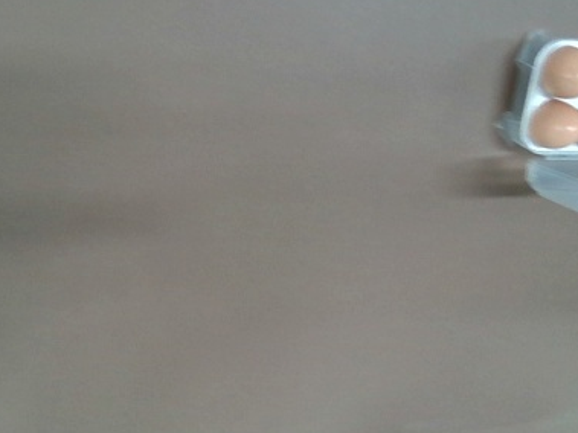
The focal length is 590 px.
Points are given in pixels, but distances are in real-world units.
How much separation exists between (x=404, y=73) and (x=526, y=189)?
0.181m

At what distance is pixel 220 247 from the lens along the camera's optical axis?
0.542 meters

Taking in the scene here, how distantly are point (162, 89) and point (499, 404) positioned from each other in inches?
20.72

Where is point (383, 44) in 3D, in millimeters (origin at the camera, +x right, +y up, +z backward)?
(79, 145, -506)

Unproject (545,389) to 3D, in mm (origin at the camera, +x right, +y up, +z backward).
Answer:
(304, -206, -706)

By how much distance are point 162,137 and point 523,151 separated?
0.341 metres

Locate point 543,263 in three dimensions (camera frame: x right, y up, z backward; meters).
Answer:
(0.268, -0.049, -0.632)

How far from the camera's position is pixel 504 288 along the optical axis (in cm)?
63.4

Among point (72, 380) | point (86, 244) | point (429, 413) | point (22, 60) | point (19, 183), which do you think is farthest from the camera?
point (429, 413)

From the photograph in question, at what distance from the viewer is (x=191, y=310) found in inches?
22.05

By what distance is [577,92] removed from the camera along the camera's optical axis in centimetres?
50.5

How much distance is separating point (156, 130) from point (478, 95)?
28.8 cm

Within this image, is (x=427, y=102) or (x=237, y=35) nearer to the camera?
(x=237, y=35)

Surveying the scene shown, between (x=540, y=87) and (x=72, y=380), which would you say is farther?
(x=72, y=380)

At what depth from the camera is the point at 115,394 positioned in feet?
1.892

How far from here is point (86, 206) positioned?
0.500 meters

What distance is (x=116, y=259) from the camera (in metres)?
0.524

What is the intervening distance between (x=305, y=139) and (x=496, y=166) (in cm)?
19.3

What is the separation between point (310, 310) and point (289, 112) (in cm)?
20.1

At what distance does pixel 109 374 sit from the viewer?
567 mm

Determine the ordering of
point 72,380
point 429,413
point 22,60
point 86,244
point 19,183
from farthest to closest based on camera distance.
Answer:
point 429,413
point 72,380
point 86,244
point 19,183
point 22,60

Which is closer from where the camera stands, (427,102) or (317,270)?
(427,102)

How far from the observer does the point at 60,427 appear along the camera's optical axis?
0.577 metres
